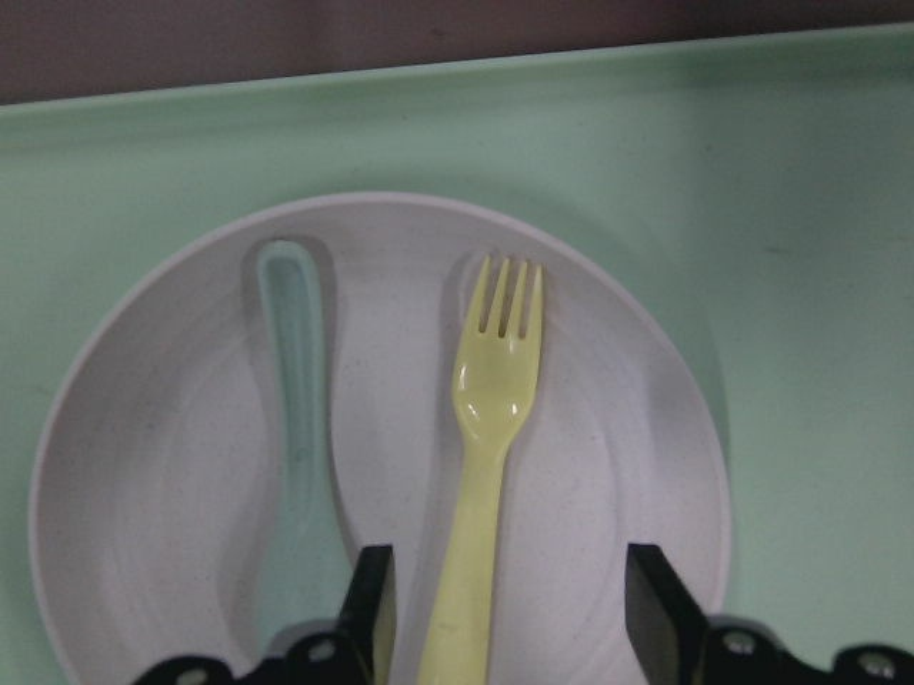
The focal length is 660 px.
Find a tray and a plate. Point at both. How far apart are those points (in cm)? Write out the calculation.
Tray: at (731, 174), depth ≈ 20.7 cm
Plate: at (153, 485), depth ≈ 20.4 cm
Gap across the image ≈ 20.4 cm
Depth gap = 20.7 - 20.4 = 0.3 cm
Distance = √(gap across the image² + depth gap²) = √(20.4² + 0.3²) = 20.4 cm
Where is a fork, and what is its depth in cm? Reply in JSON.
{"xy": [496, 367], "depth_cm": 20.1}
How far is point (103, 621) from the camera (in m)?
0.198
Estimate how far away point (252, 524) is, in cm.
20.9
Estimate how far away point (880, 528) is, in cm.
22.4
